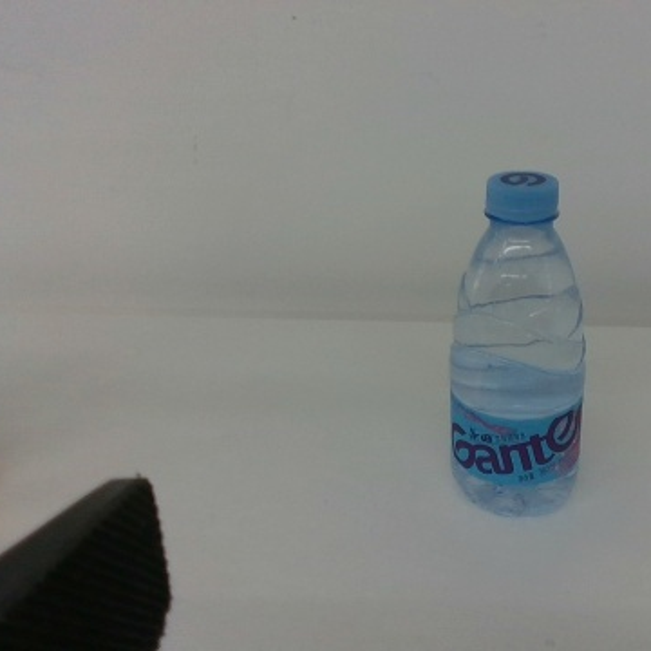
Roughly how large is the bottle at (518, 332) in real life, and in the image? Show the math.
Physical size ≈ 16.0 cm
Endpoints: (518, 172), (518, 514)
Apparent size = 514 - 172 = 342 px
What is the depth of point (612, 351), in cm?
55.5
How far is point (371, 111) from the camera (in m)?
0.596
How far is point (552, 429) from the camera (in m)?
0.367
